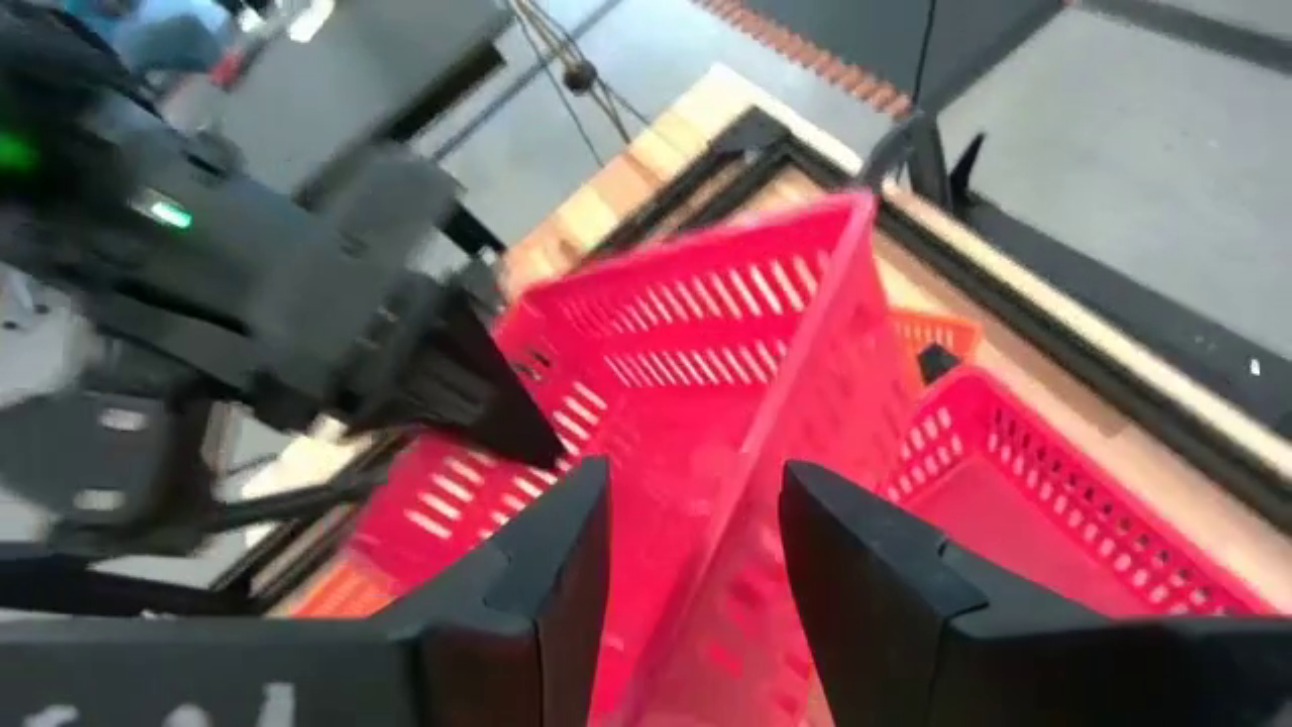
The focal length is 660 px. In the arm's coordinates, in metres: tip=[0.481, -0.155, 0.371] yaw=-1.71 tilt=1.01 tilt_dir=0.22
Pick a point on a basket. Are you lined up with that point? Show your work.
Basket: at (653, 342)
Going straight down, the gripper lands at: (732, 503)
Error right in the picture ~ -0.051 m
Error up in the picture ~ 0.092 m
Picture right, in the arm's axes = (cos(yaw), sin(yaw)) = (cos(-1.71), sin(-1.71)) = (-0.139, -0.990)
Picture up, in the arm's axes = (-sin(yaw), cos(yaw)) = (0.990, -0.139)
Move = error right * picture right + error up * picture up = -0.051 * (-0.139, -0.990) + 0.092 * (0.990, -0.139) = (0.098, 0.038) m
New position = tip + move = (0.481, -0.155) + (0.098, 0.038) = (0.579, -0.117) m
Length of the move = sqrt(0.098**2 + 0.038**2) = 0.105 m
Lined up (within 0.02 m)? 0.105 >= 0.02, so no
